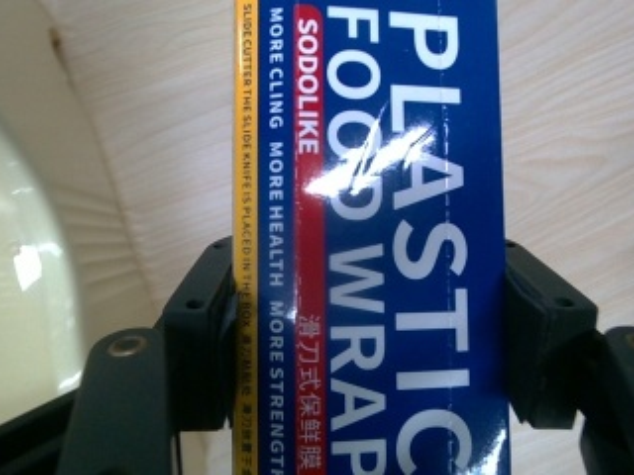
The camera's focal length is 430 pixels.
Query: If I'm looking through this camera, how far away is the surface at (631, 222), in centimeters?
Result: roughly 34 cm
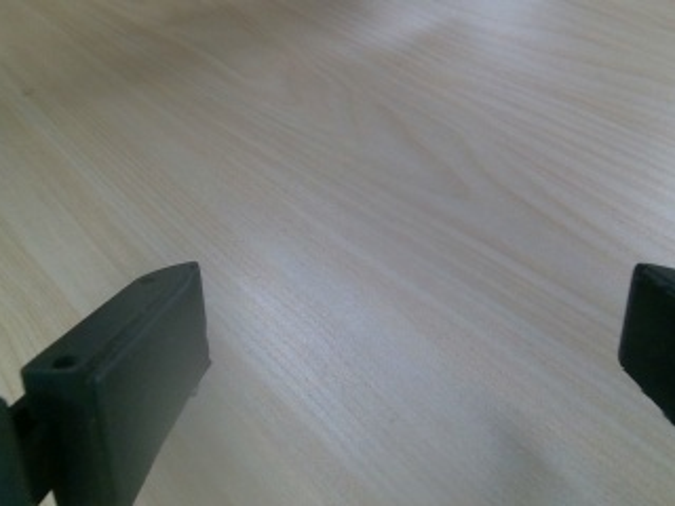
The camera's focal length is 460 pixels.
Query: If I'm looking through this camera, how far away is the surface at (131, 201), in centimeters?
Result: roughly 19 cm
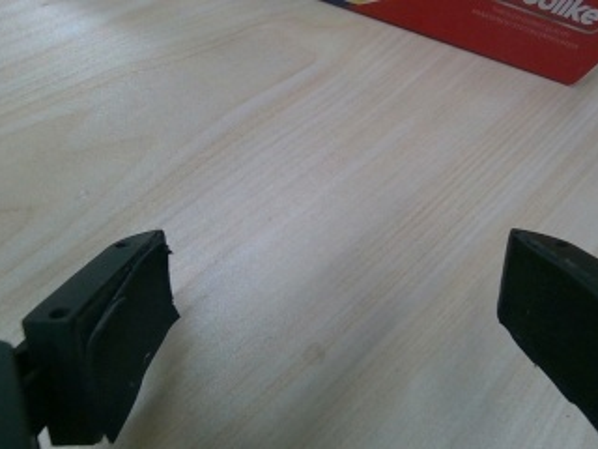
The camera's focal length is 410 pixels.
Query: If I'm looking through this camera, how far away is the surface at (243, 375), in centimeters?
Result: roughly 11 cm
